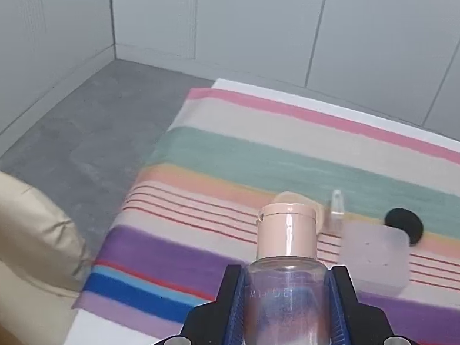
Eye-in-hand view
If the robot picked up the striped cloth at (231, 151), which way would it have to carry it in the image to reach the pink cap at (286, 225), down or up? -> down
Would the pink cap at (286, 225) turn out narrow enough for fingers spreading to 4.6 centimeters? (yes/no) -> yes
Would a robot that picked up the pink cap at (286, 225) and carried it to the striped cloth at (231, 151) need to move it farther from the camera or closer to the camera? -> farther
